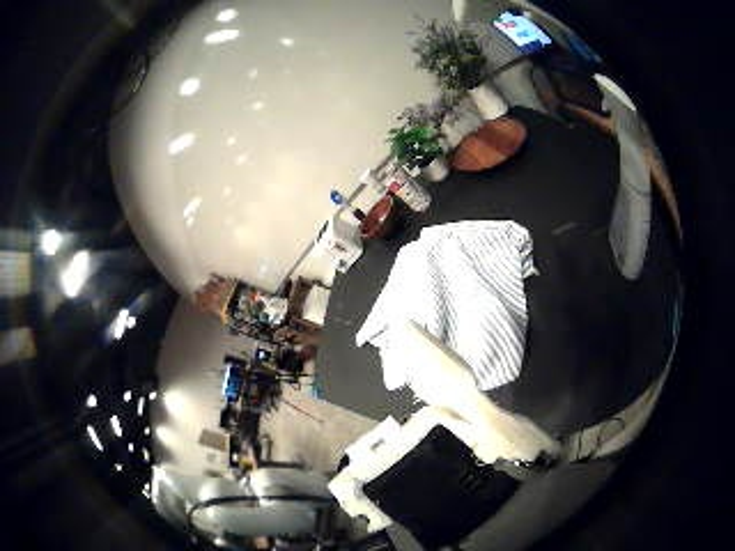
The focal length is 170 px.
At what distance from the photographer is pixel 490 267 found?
0.820 feet

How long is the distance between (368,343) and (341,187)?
2.552 ft

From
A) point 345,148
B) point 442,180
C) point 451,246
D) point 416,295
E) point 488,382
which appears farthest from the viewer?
point 345,148

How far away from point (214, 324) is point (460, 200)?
6684 millimetres

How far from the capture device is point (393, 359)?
0.364 m

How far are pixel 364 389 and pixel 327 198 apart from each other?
931mm

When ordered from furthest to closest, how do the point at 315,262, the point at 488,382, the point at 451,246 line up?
the point at 315,262, the point at 451,246, the point at 488,382

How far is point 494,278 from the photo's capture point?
24.4cm

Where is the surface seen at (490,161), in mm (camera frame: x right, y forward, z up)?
(333, 349, 297)

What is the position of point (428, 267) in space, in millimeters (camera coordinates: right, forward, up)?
(134, 361, 11)

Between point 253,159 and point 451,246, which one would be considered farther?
point 253,159

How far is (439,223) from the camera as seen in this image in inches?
18.72

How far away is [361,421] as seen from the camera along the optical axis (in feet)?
4.221

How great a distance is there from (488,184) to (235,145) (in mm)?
1182

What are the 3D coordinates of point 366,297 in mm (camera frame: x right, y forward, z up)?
(2, 625, -89)

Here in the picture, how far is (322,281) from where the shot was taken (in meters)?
1.672

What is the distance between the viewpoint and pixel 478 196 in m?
0.389

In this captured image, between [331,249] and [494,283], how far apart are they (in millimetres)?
636

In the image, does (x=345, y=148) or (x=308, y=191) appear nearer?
(x=345, y=148)

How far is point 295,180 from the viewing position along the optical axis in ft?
2.802

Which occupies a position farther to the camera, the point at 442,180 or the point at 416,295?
the point at 442,180

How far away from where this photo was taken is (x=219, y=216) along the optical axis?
1.117 m

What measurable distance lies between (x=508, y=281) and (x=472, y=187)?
0.340 metres
